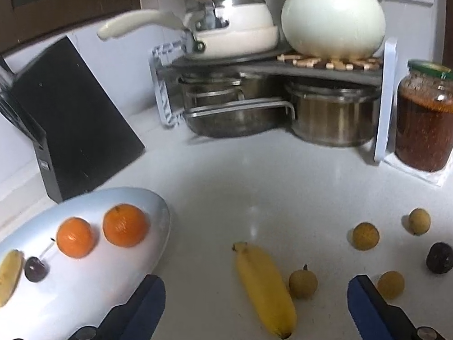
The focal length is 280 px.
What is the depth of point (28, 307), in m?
0.204
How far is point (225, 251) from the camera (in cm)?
26.4
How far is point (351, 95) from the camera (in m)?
0.346
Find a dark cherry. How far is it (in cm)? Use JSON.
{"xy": [440, 257], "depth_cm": 20.6}
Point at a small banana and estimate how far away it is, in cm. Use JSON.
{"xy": [260, 275], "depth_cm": 21.0}
